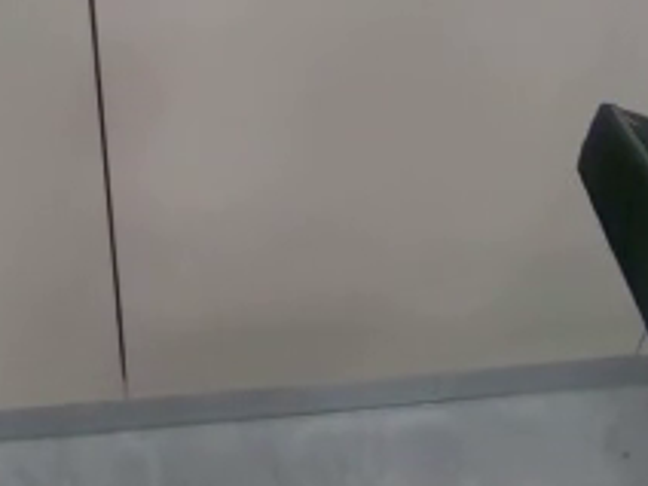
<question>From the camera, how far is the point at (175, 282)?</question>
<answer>687 mm</answer>
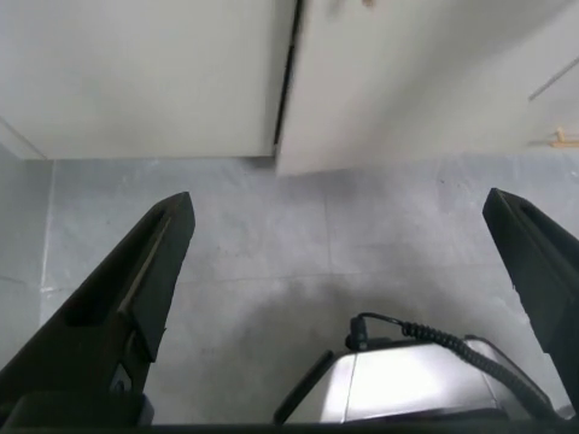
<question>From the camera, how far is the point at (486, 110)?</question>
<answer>654 mm</answer>
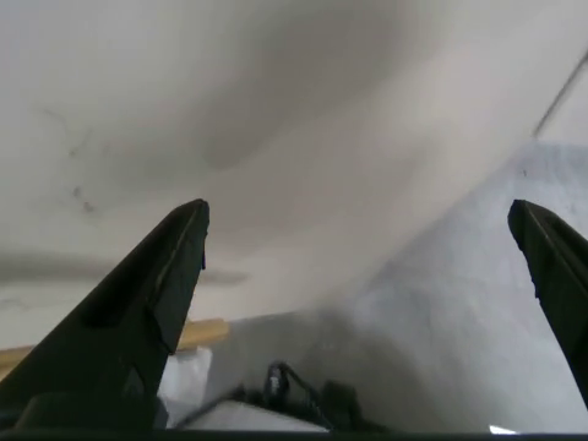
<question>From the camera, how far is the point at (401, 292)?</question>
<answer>726 mm</answer>
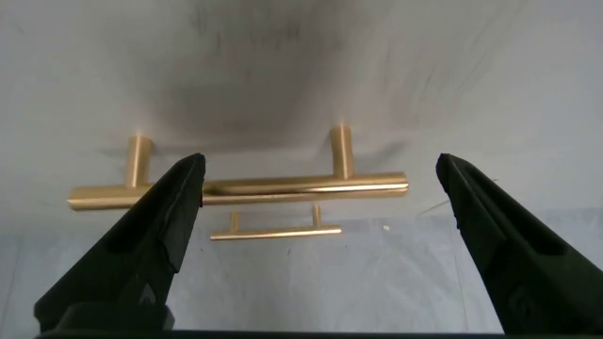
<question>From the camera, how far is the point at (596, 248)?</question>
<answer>538 mm</answer>
